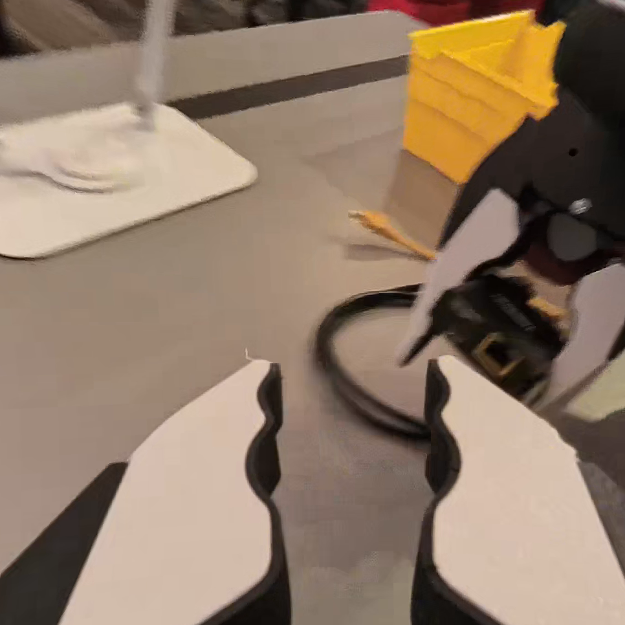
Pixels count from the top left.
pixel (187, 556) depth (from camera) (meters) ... 0.071
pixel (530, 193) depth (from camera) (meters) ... 0.252
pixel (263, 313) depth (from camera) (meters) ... 0.374
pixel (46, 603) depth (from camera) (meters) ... 0.065
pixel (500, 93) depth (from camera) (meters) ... 0.469
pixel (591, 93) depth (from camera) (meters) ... 0.159
